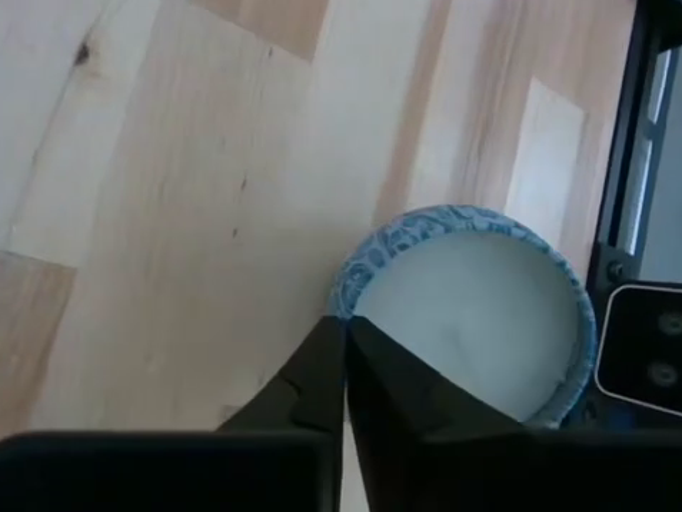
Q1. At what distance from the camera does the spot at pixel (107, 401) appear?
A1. ~10.9 centimetres

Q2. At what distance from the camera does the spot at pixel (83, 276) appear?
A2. ~10.5 centimetres

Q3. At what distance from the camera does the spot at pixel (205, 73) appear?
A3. ~12.1 centimetres

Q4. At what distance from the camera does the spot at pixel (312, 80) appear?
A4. ~13.7 centimetres

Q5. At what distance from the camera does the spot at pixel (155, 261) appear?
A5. ~11.4 centimetres

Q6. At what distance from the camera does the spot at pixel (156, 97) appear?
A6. ~11.4 centimetres

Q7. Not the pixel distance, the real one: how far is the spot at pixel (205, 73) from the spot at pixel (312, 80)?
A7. ~3.2 centimetres

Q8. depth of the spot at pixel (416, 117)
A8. ~15.7 centimetres

